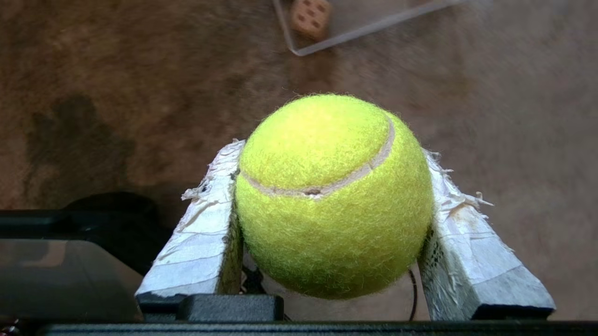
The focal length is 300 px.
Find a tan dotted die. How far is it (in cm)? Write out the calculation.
Location: (310, 17)
Edges: (291, 20), (329, 20)
Size in pixels = 329 - 291 = 38 px
Real size ~ 5.3 cm
Distance = focal length * real size / size in pixels = 300 * 5.3 / 38 = 41.8 cm
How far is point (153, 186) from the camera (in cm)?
53.8
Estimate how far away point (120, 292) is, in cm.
29.3
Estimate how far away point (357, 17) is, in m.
0.467
